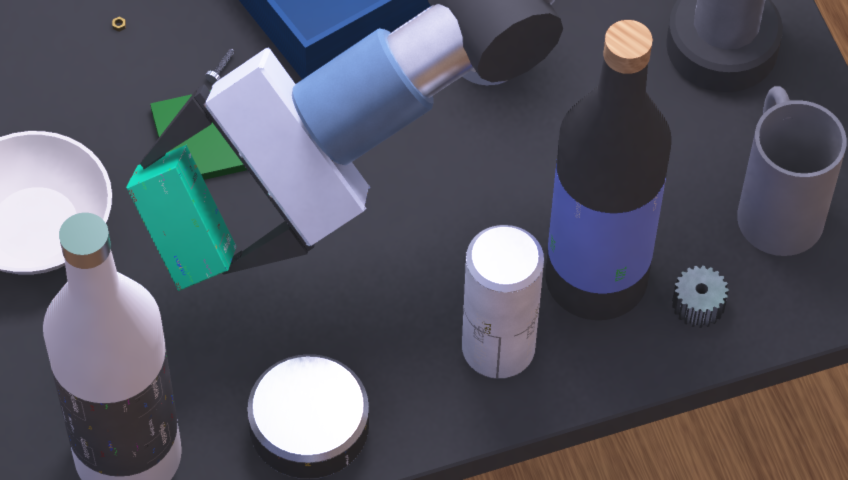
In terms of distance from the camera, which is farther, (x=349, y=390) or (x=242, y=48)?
(x=242, y=48)

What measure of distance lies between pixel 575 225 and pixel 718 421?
39.72 inches

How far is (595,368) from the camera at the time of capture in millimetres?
1853

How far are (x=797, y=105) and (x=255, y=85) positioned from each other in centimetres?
39.9

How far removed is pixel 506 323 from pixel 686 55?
0.306 m

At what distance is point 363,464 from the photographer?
1.812 m

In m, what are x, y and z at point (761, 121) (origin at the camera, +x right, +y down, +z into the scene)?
(0.241, -0.085, 1.832)

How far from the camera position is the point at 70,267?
1570 millimetres

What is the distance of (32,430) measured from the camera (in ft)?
5.980

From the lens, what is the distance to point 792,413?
9.008ft

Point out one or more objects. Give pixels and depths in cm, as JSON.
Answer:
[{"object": "can", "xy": [501, 301], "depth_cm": 174.6}]

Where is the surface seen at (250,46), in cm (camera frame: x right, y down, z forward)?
(-13.5, -15.0, 199.5)

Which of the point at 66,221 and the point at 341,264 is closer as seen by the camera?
the point at 66,221

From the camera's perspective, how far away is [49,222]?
1.906m

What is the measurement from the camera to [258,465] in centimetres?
181.1

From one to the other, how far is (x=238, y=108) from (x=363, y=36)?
10.34 inches

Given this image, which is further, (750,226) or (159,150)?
(750,226)

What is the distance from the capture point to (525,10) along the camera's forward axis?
168.9cm
